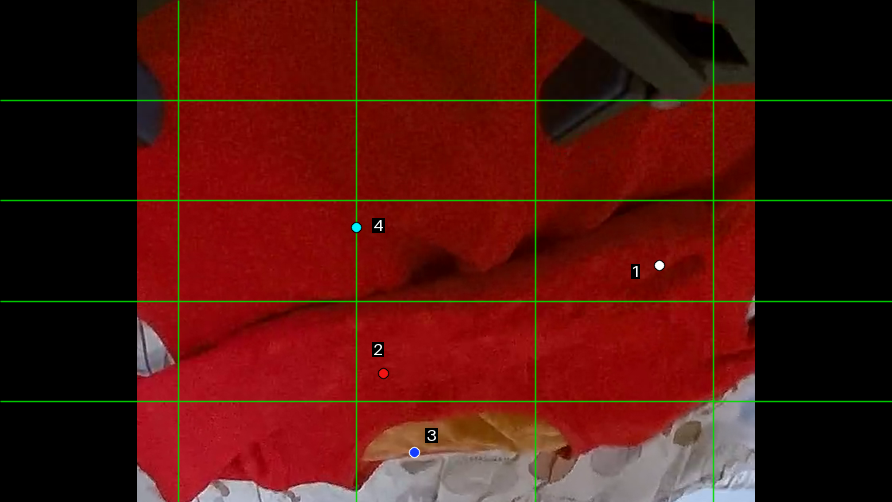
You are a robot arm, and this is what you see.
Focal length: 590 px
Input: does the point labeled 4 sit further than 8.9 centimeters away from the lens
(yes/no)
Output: yes
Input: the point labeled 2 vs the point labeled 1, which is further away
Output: the point labeled 2
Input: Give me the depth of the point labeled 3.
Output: around 45.7 centimeters
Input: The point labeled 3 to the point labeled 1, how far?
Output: around 27.6 centimeters
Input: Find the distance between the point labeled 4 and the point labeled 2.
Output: around 13.9 centimeters
